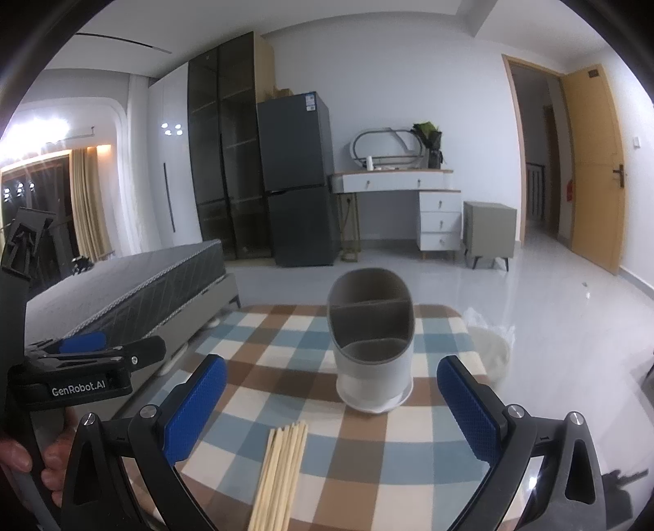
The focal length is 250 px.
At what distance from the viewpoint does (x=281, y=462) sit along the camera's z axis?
0.25m

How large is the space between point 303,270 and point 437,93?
79.71 inches

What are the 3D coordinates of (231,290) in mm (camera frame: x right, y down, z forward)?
(-548, 34, 1278)

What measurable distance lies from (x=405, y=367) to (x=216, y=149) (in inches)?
91.21

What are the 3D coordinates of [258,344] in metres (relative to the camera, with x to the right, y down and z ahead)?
(-0.159, 0.127, 0.507)

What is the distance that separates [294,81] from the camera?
6.051 ft

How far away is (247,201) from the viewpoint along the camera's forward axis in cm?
200.3

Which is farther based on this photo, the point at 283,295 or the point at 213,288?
the point at 283,295

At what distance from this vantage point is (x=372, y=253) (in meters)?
2.20

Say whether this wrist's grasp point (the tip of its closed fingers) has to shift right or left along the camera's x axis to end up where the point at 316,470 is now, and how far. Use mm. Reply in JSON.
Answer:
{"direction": "left", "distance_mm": 22}

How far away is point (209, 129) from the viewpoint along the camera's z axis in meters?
1.77

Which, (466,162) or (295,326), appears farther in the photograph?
(466,162)

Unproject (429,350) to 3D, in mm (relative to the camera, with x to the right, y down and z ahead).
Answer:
(178, 123, 434)

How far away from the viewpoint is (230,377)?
413 millimetres

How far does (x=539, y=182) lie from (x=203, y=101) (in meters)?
4.74

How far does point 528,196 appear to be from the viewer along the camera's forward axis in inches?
118.07

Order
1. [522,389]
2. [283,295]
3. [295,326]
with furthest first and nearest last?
[283,295], [522,389], [295,326]

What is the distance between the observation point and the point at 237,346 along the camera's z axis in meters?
0.51

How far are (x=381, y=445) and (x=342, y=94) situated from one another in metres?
2.50

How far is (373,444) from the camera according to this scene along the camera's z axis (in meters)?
0.27

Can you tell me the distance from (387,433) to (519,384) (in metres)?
0.72

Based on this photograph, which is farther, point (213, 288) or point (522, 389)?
point (213, 288)

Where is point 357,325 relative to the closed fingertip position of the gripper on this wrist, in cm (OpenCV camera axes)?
(3.0, 1.9, 20.3)

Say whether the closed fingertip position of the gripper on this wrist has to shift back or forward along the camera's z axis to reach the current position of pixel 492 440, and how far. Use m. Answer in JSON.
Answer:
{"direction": "back", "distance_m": 0.069}

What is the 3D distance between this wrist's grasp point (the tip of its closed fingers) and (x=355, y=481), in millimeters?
214

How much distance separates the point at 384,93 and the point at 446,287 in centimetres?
178.0

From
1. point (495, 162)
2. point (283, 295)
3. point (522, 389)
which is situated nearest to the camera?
point (522, 389)
